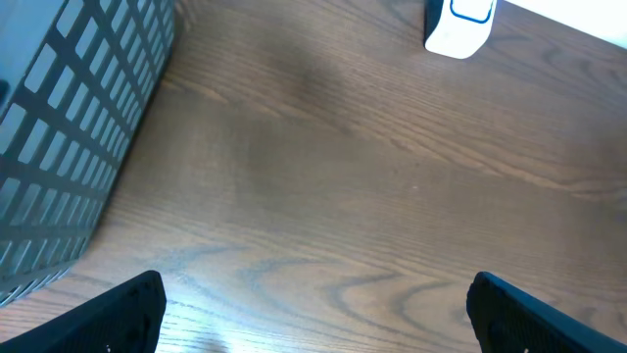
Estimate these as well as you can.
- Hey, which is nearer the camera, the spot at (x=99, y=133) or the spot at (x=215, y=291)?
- The spot at (x=99, y=133).
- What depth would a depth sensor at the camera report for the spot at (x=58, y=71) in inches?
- 7.2 in.
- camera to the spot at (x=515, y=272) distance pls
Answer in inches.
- 19.4 in.
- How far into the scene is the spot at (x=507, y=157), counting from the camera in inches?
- 20.9 in.
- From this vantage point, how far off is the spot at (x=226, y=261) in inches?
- 15.5 in.
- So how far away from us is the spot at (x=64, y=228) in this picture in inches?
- 10.2 in.
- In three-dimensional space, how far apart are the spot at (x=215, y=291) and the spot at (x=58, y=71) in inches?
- 11.3 in.
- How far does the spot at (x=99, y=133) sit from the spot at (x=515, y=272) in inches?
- 22.7 in.
